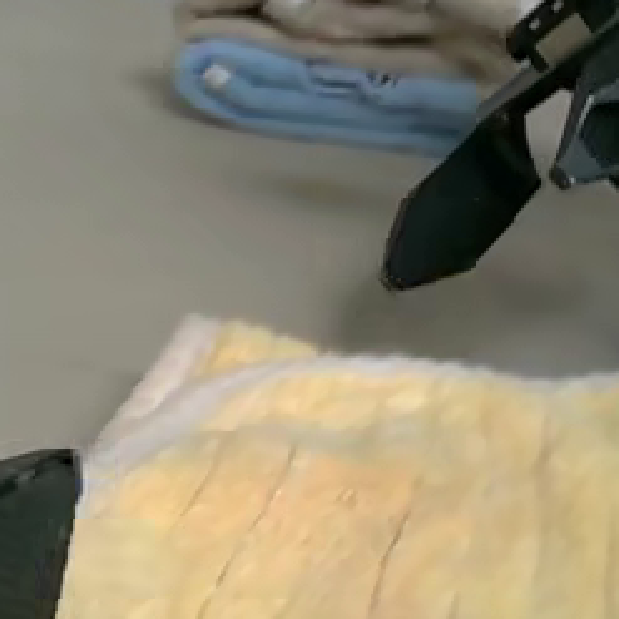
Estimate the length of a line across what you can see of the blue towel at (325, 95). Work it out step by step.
Real size ~ 3.2 cm
Edges: (318, 140), (330, 65)
Apparent size = sqrt((330 - 318)**2 + (140 - 65)**2) = 76 px
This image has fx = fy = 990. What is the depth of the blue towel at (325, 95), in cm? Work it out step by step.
Depth = focal length * real size / apparent size = 990 * 3.2 / 76 = 41.7 cm
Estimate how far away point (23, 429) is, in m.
0.222
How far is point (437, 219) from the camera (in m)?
0.285
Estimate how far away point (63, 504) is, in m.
0.096
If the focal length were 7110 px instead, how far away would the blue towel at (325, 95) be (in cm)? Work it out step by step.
Depth = focal length * real size / apparent size = 7110 * 3.2 / 76 = 299.4 cm
